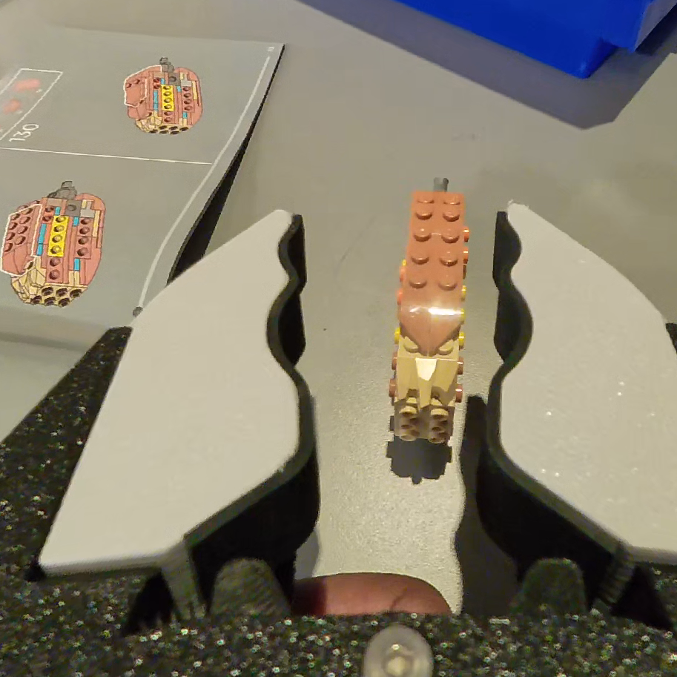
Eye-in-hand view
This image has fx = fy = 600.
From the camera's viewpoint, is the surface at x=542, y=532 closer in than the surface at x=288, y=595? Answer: Yep.
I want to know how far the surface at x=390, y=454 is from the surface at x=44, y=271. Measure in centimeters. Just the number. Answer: 12.8
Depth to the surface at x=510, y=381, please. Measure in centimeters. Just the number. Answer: 8.2
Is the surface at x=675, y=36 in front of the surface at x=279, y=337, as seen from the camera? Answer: Nope.
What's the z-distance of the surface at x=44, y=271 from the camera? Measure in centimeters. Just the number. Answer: 20.8
